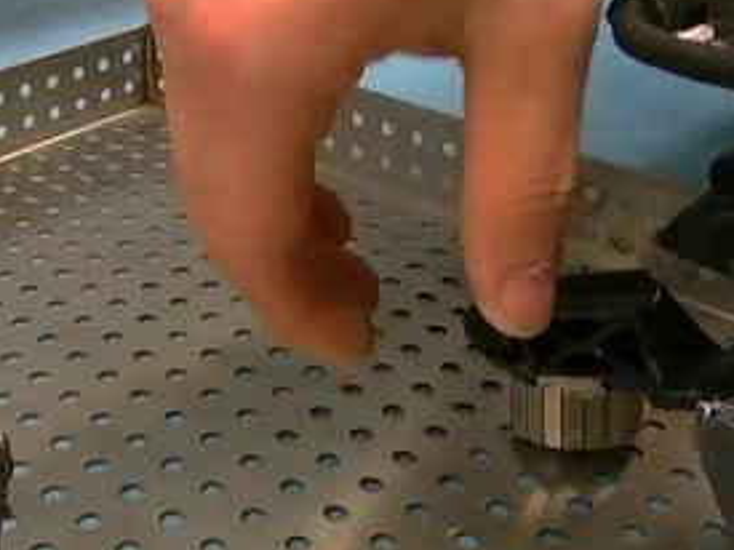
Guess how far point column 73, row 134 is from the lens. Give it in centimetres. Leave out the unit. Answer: 47.1
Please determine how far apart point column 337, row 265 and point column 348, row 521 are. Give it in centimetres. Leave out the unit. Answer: 8.7
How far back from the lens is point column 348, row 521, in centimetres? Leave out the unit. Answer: 27.6
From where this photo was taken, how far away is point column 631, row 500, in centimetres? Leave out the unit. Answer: 28.9
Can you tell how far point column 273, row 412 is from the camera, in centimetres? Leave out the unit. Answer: 31.3
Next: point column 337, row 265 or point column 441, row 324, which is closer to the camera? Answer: point column 337, row 265
